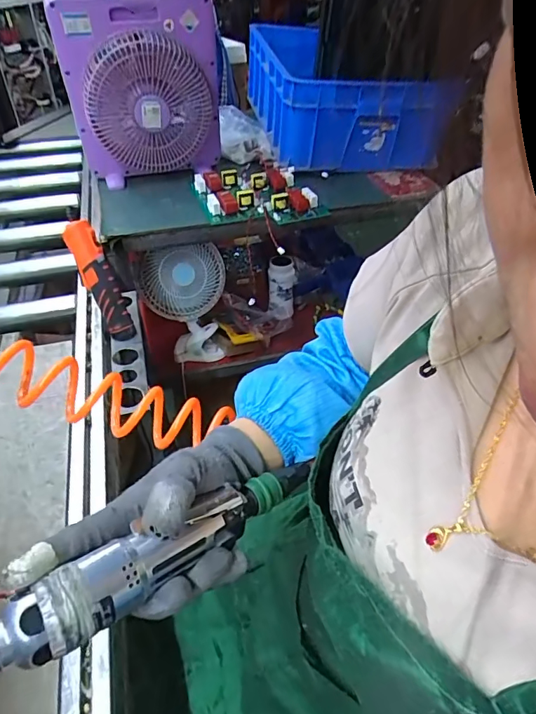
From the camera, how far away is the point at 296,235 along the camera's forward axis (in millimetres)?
1439

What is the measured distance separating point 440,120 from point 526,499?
108.1 centimetres

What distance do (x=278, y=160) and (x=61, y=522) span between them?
911 mm

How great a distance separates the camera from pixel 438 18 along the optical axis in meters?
0.967

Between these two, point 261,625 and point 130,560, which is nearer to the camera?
point 130,560

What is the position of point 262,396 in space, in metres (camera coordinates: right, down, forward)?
(-0.005, 0.034, 0.386)

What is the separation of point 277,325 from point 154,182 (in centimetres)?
46.2

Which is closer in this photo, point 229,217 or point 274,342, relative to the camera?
point 229,217

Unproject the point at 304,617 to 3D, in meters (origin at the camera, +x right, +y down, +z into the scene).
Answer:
(0.033, 0.235, 0.405)

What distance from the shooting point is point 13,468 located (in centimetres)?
52.8

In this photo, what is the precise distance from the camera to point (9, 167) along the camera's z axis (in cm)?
119.9

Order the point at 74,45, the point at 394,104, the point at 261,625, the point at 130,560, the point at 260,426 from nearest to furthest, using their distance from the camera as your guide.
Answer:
the point at 130,560
the point at 260,426
the point at 261,625
the point at 74,45
the point at 394,104

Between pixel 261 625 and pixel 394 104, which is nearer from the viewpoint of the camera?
pixel 261 625

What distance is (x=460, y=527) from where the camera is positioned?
22.1cm

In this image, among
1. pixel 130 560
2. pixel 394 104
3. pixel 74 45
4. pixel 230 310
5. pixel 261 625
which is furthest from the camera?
pixel 230 310

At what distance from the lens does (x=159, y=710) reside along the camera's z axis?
1.685 ft

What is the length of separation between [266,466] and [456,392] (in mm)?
183

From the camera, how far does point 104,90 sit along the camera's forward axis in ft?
2.864

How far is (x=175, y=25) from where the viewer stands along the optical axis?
0.890 m

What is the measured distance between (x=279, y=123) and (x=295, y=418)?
933 mm

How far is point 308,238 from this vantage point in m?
1.477

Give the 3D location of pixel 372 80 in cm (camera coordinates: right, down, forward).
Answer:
(22.5, -59.3, 96.3)

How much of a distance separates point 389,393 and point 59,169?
126.3cm
